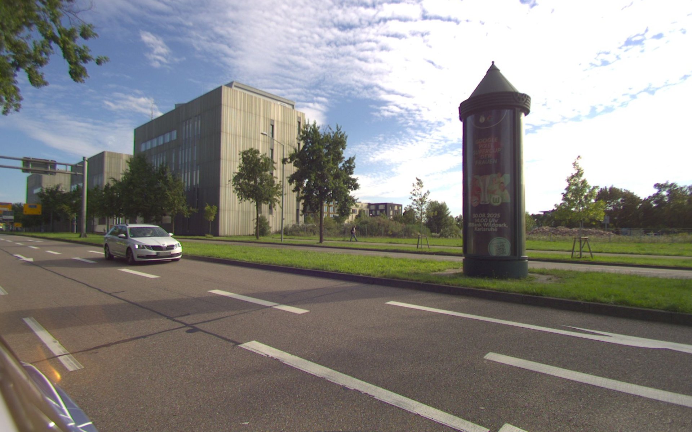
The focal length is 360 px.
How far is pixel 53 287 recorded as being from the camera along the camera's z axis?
8670mm

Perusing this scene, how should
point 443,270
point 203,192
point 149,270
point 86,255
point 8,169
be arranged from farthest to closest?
point 203,192
point 8,169
point 86,255
point 149,270
point 443,270

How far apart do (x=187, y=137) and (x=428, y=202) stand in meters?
53.4

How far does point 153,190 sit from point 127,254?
49013mm

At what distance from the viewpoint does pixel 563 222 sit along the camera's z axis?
63.1ft

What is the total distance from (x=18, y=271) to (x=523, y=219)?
590 inches

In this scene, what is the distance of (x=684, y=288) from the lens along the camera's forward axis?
21.3ft

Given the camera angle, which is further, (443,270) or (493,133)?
(443,270)

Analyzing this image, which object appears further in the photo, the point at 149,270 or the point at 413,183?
the point at 413,183

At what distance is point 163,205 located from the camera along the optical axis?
5145 centimetres

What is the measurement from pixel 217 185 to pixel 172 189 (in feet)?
24.5

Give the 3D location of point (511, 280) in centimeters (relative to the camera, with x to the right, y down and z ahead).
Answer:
(389, 145, 820)

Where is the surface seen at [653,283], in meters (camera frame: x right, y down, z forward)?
(6.16, 1.32, 7.08)

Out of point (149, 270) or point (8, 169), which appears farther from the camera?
point (8, 169)

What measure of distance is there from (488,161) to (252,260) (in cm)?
806

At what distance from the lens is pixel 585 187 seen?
60.8ft

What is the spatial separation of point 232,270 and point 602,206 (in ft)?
60.2

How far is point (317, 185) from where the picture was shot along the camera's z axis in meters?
29.6

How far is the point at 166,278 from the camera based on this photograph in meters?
9.69

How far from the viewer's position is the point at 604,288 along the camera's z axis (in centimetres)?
626

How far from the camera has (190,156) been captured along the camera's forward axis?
63.5m

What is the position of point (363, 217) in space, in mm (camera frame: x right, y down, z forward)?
(4852, 691, 75986)

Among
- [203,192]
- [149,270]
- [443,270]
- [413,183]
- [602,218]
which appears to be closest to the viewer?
[443,270]
